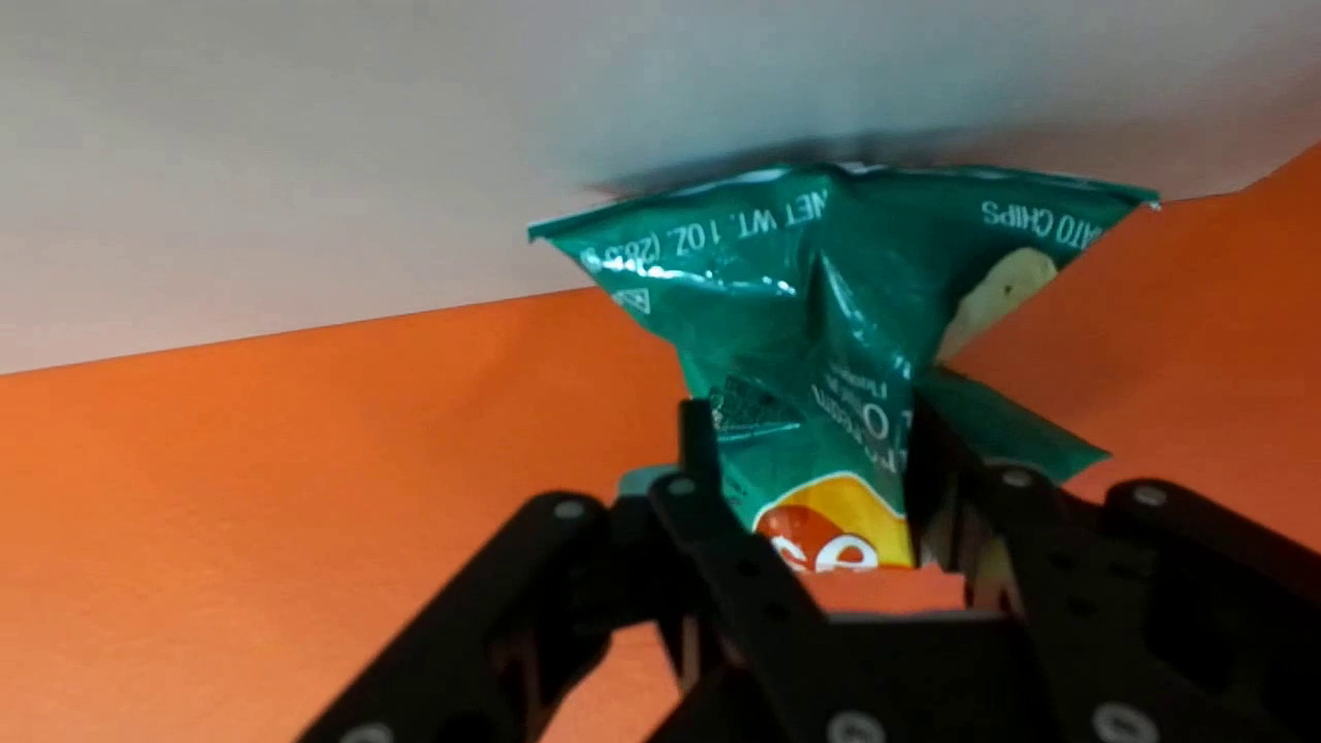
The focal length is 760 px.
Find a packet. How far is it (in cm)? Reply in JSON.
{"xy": [796, 269], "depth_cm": 15.8}
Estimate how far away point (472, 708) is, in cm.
8.3
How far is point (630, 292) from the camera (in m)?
0.17
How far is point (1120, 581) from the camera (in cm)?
9.3
